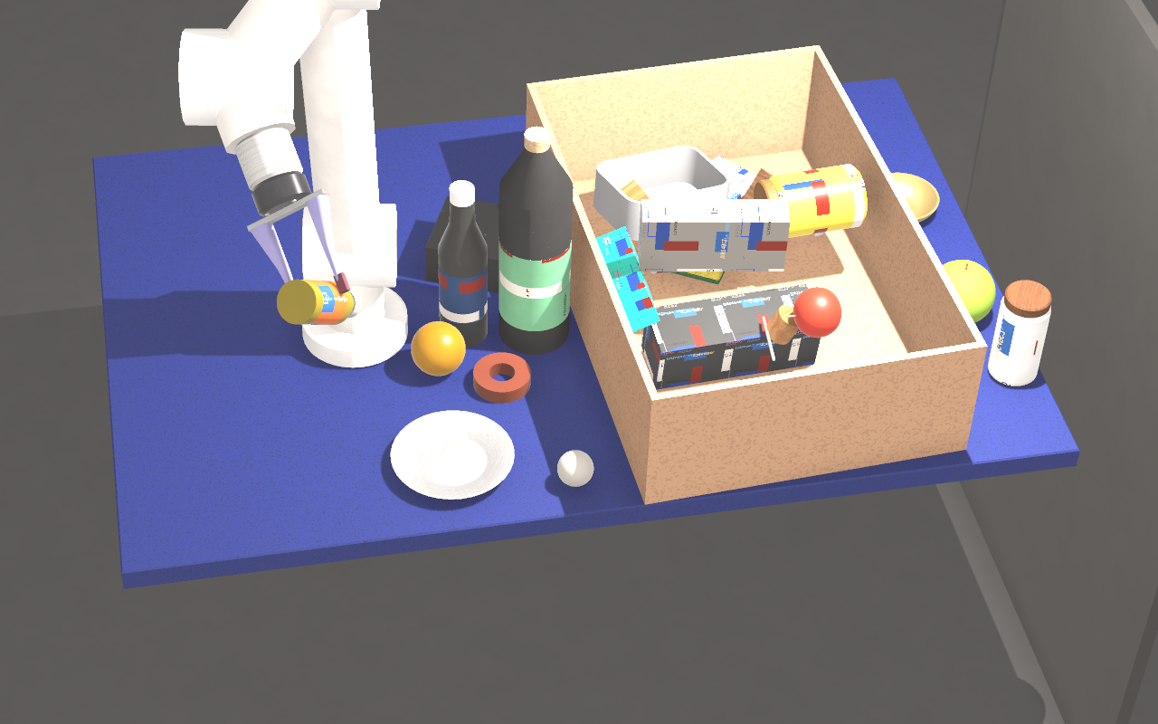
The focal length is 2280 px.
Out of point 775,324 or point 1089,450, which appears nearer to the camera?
point 775,324

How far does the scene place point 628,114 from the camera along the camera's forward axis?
3.016m

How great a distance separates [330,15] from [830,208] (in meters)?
0.752

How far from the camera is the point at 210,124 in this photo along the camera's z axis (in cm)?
236.8

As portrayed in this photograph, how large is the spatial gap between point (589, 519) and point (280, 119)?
620mm

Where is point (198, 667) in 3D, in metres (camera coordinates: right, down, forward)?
(-0.562, 0.451, 3.362)

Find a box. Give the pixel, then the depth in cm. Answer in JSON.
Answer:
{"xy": [713, 234], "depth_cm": 271.8}

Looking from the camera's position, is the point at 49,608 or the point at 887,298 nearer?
the point at 887,298

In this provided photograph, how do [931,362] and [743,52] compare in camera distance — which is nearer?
[931,362]

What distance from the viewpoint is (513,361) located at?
2790 millimetres

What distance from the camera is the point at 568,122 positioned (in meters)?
3.000

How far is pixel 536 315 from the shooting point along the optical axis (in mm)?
2781

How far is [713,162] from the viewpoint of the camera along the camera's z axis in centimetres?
297.2

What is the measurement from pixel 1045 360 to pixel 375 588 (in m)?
1.063

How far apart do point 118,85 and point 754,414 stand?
217.9cm

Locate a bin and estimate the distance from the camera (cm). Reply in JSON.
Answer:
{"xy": [656, 181], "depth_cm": 301.0}

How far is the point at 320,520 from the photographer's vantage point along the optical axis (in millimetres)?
2617

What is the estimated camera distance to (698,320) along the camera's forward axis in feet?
9.053

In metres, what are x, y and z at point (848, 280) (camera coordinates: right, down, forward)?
(0.348, -0.106, 2.940)
